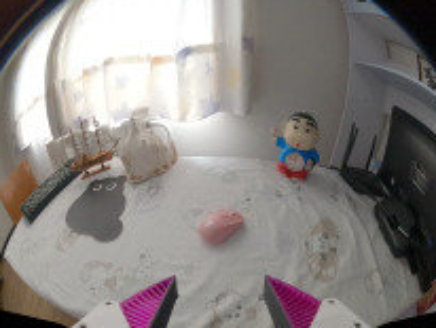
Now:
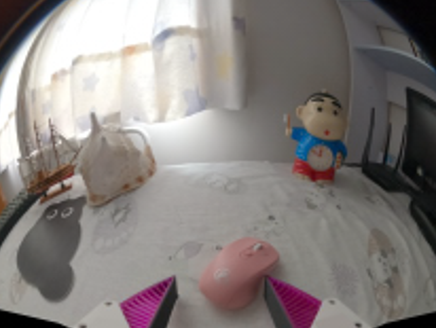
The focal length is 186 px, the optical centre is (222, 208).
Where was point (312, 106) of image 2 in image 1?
[290, 124]
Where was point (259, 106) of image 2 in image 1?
[261, 112]
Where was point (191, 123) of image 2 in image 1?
[206, 124]
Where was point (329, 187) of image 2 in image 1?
[299, 183]
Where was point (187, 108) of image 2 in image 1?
[203, 113]
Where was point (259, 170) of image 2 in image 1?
[250, 166]
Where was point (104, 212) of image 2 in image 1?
[142, 187]
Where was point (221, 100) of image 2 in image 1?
[230, 106]
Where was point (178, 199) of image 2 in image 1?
[192, 183]
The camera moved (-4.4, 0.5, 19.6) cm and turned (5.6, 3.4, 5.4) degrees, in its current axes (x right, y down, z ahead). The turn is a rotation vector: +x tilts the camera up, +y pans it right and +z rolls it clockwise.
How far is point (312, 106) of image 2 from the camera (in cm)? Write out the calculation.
Same point in image 1: (290, 124)
Lens distortion: too large to triangulate
Depth ≈ 32.7 cm
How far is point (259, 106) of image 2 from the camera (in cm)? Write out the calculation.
Same point in image 1: (261, 112)
Lens distortion: too large to triangulate
Depth ≈ 62.4 cm
